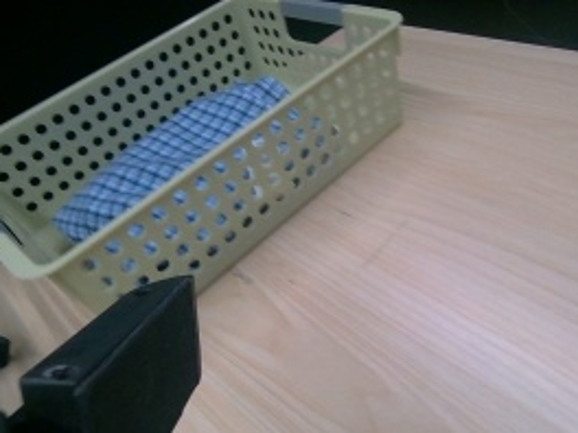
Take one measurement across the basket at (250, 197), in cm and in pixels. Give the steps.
Physical span: about 28.6 cm
Edge pixels: (3, 263), (399, 40)
Span in pixels = sqrt((399 - 3)^2 + (263 - 40)^2) = 454 px
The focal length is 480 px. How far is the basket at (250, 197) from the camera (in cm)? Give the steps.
Depth = focal length * physical span / span in pixels = 480 * 28.6 / 454 = 30.2 cm
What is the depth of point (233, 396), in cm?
26.0
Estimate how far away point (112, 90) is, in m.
0.404
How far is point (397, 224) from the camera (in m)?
0.319
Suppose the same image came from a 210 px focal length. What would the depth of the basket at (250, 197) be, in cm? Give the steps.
Depth = focal length * physical span / span in pixels = 210 * 28.6 / 454 = 13.2 cm
